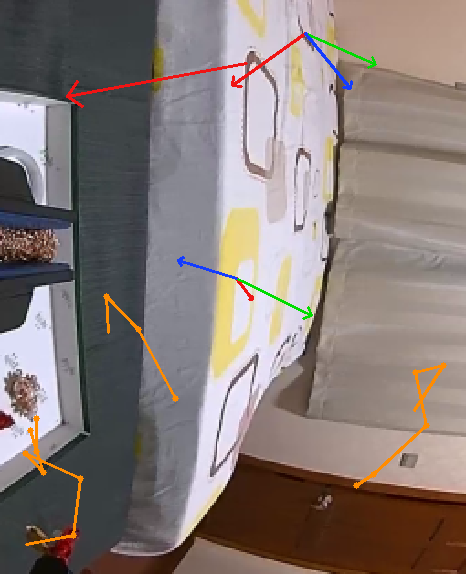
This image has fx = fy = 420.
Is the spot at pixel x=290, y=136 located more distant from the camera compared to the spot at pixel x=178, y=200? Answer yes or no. yes
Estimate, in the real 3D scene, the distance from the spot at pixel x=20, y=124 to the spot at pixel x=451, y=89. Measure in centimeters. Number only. 191.5
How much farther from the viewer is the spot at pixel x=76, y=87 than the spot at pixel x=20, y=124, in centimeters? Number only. 6.3
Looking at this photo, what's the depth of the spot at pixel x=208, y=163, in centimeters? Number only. 55.0
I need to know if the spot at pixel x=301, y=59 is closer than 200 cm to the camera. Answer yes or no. yes
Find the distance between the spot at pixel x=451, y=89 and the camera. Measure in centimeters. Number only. 159.2
